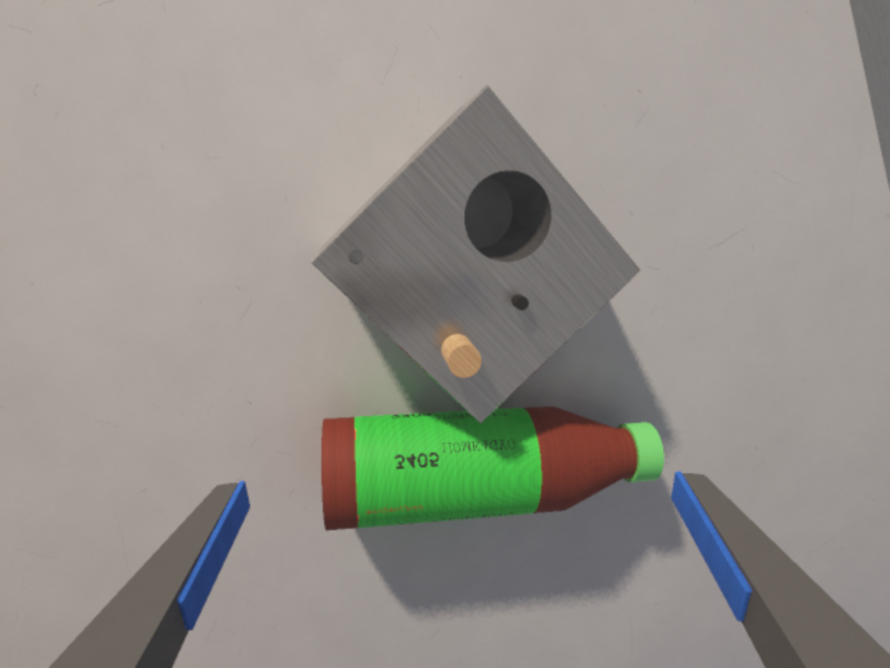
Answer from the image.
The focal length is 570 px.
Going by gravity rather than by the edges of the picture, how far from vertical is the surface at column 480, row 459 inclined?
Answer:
60 deg
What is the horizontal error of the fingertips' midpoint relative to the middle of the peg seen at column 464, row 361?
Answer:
0.019 metres
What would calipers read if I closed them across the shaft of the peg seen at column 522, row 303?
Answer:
0.006 metres
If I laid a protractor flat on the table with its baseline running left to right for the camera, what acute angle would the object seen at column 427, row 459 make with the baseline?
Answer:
0 deg
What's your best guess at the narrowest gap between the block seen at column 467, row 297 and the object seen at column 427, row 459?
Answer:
0.008 metres
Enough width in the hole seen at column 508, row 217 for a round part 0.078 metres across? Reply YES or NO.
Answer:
NO
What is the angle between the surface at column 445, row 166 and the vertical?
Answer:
90 deg
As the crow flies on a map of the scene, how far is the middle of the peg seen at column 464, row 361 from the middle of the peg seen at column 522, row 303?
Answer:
0.032 metres
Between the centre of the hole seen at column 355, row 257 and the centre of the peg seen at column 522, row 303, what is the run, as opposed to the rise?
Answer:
0.068 metres
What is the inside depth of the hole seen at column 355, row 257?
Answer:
0.003 metres
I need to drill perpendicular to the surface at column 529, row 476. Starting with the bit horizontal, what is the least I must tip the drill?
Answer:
80 deg
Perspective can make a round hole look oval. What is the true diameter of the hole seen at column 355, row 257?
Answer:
0.006 metres
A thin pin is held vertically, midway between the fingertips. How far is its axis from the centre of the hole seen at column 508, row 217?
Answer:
0.068 metres
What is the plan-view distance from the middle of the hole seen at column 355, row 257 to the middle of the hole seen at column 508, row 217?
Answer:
0.062 metres
